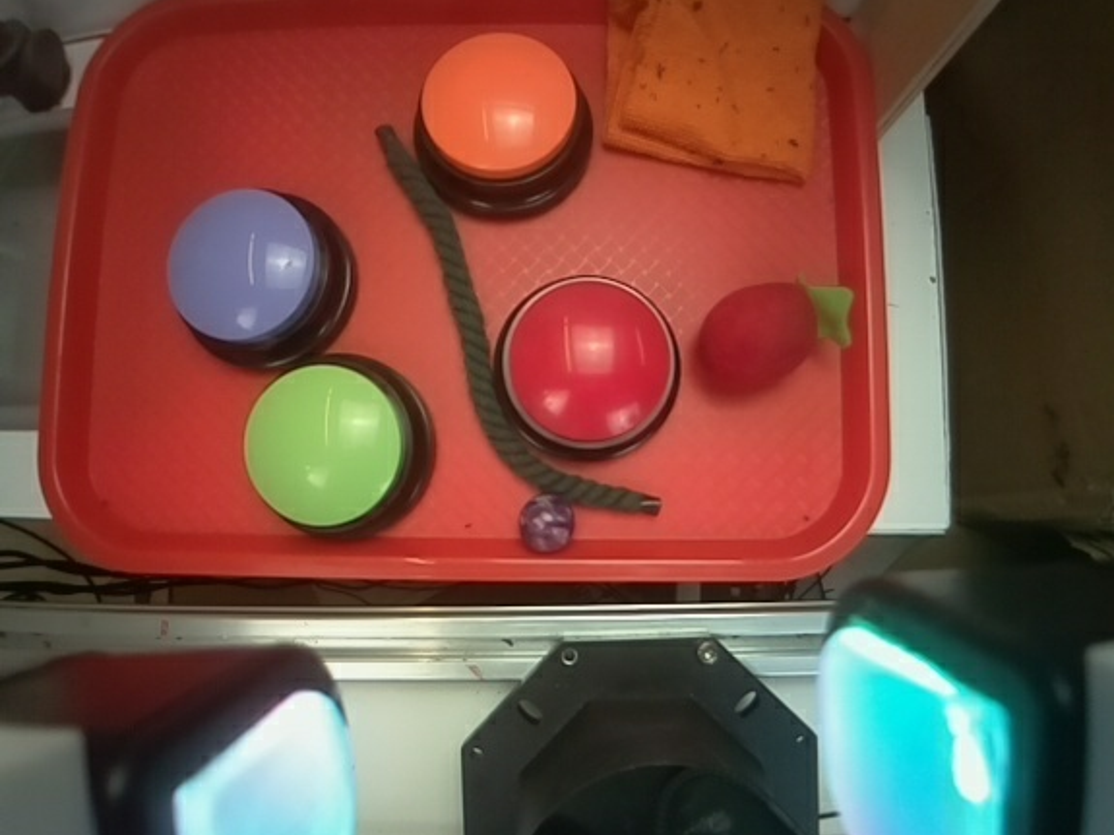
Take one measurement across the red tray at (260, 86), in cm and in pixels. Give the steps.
Actual span: about 40.3 cm
Edges: (53, 280), (882, 280)
Span in the image = 882 - 53 = 829 px
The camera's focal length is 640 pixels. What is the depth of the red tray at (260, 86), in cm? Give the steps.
Depth = focal length * actual span / span in the image = 640 * 40.3 / 829 = 31.1 cm
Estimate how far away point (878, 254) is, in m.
0.302
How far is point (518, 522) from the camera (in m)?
0.291
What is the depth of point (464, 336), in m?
0.307
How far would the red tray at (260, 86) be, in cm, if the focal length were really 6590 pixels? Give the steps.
Depth = focal length * actual span / span in the image = 6590 * 40.3 / 829 = 320.4 cm
